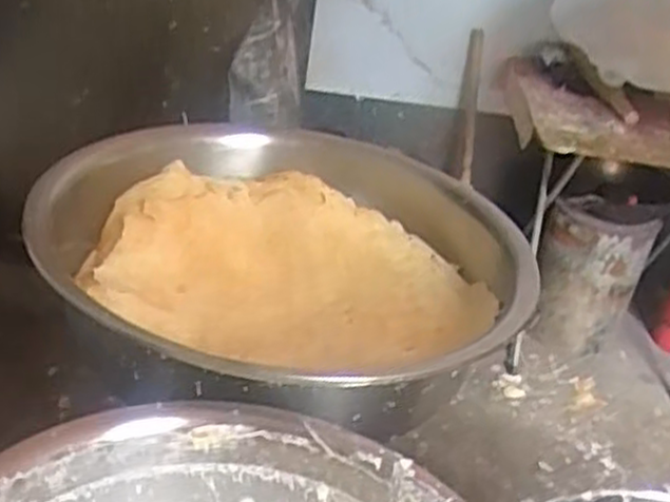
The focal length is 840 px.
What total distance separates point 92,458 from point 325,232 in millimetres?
588

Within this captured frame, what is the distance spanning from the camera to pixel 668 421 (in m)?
2.188

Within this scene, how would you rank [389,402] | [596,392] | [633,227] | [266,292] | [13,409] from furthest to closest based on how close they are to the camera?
1. [633,227]
2. [596,392]
3. [13,409]
4. [266,292]
5. [389,402]

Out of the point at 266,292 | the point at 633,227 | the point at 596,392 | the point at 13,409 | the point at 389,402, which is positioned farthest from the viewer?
the point at 633,227

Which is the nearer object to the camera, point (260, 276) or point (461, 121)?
point (260, 276)

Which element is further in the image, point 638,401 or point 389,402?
point 638,401

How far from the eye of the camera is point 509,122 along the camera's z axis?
89.43 inches

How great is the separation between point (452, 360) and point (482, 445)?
0.991 m

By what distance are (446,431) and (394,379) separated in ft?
3.914

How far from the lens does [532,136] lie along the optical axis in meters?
2.254

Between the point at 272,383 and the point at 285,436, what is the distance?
0.054 metres

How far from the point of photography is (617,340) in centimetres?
225.5

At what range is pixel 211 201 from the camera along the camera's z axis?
124.5 centimetres

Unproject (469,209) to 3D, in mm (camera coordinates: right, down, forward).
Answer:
(202, -63, 1280)

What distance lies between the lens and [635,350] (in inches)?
88.90

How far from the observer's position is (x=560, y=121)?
224.9 centimetres

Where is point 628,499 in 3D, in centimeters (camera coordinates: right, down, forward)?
(38.6, 32.8, 113.3)

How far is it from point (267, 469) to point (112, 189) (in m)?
0.555

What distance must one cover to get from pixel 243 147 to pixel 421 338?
0.452 metres

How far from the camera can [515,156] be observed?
2.319 m

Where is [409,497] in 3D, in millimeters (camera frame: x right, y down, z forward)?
(72, 237, 811)

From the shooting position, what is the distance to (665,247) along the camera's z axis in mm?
2294

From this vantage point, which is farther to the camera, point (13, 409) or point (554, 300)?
point (554, 300)
